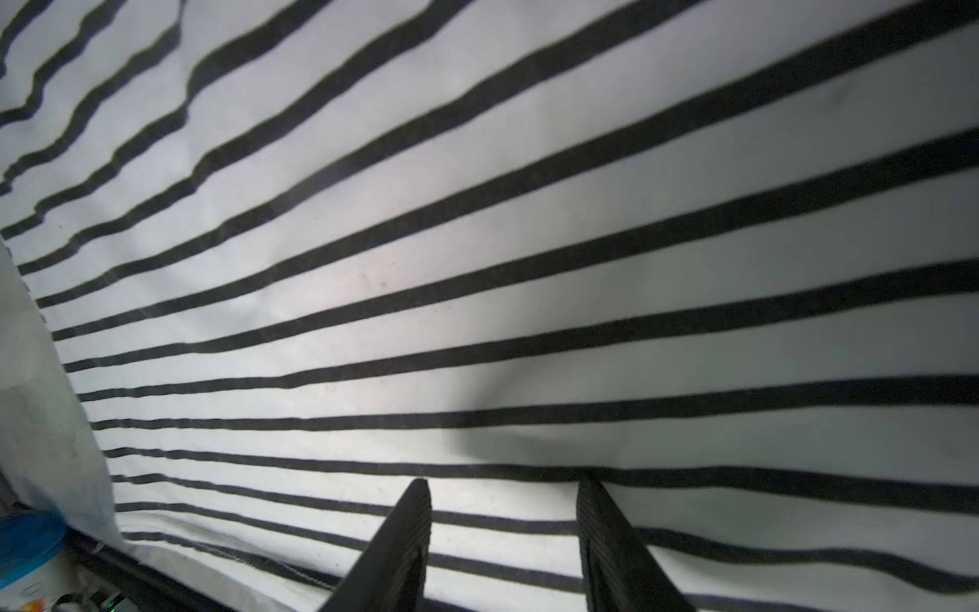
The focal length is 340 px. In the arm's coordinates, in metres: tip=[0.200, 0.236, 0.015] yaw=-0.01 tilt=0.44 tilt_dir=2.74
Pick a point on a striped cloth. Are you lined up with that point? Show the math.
Striped cloth: at (494, 247)
Going straight down, the gripper lands at: (511, 468)
Offset right in the picture ~ -0.004 m
Offset up in the picture ~ 0.063 m
Picture right, in the arm's axes = (cos(yaw), sin(yaw)) = (cos(-0.01), sin(-0.01)) = (1.000, -0.010)
Picture up, in the arm's axes = (-sin(yaw), cos(yaw)) = (0.010, 1.000)
Move = offset right * picture right + offset up * picture up = -0.004 * (1.000, -0.010) + 0.063 * (0.010, 1.000) = (-0.003, 0.063) m
New position = tip + move = (0.200, 0.236) + (-0.003, 0.063) = (0.197, 0.299) m
Length of the move = sqrt((-0.003)**2 + 0.063**2) = 0.063 m
Lined up (within 0.02 m)? 0.063 >= 0.02, so no
